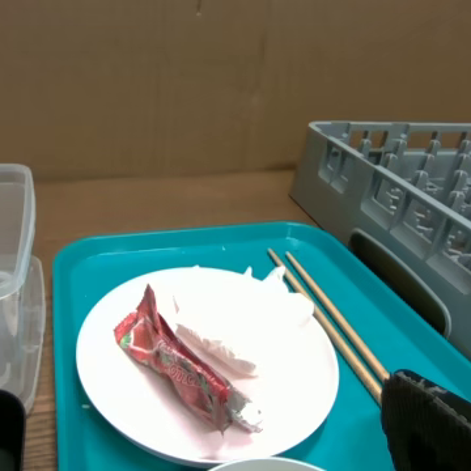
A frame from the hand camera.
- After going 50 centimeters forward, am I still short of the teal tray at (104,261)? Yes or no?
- No
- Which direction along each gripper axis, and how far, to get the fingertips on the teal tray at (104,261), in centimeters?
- Left 7.8 centimeters; down 13.8 centimeters; forward 30.3 centimeters
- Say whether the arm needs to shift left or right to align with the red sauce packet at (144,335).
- Left
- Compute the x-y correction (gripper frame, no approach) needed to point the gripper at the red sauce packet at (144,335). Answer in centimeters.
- Left 2.7 centimeters; down 13.0 centimeters
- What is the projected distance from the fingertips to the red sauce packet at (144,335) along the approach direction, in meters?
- About 0.178 meters
